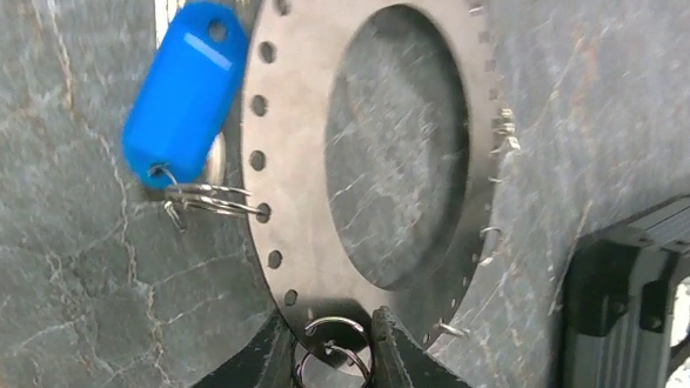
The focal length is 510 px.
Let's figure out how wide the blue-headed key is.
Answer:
2.0 cm
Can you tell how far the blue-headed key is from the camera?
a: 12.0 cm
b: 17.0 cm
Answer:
a
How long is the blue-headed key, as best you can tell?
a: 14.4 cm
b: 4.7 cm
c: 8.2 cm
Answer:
b
